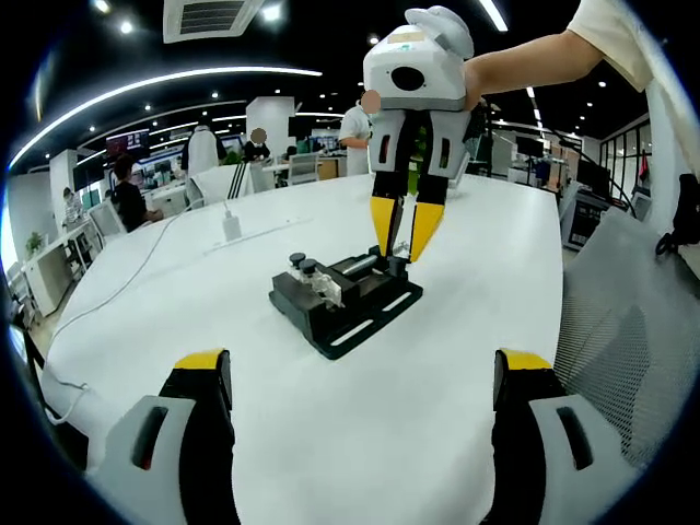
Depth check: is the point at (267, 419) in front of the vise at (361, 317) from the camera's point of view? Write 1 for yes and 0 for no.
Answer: 1
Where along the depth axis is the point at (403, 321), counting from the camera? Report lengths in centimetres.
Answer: 24.1 centimetres, roughly.
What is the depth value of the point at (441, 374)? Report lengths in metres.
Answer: It's roughly 0.173 metres from the lens.
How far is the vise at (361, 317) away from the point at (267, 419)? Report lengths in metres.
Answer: 0.143 metres or so.
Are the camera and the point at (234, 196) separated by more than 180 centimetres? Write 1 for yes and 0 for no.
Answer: 0
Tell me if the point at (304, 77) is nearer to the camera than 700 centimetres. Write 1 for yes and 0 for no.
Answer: 1
